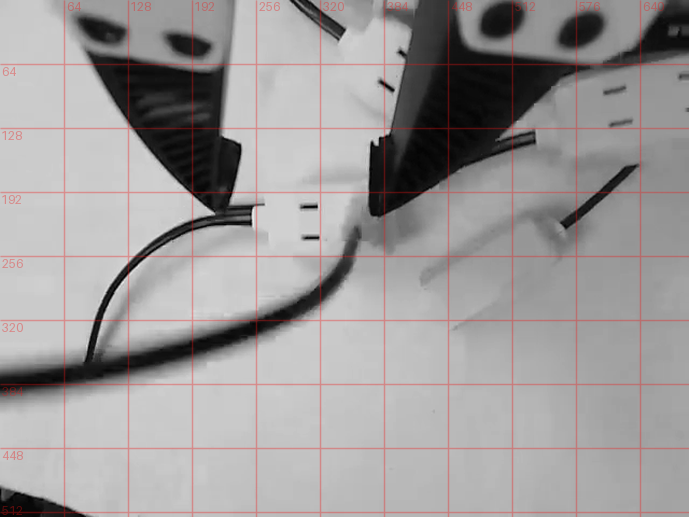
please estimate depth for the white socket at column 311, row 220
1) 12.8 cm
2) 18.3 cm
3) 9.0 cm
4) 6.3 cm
2)
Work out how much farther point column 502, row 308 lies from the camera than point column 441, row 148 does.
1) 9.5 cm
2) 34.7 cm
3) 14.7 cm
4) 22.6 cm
1)
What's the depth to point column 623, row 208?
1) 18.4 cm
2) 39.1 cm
1)
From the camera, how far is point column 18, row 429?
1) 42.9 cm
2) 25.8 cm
2)
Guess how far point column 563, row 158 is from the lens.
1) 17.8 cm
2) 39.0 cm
1)
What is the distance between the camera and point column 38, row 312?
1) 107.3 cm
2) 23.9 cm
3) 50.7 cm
2)
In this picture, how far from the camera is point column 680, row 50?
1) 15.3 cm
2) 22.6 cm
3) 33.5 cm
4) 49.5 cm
1)
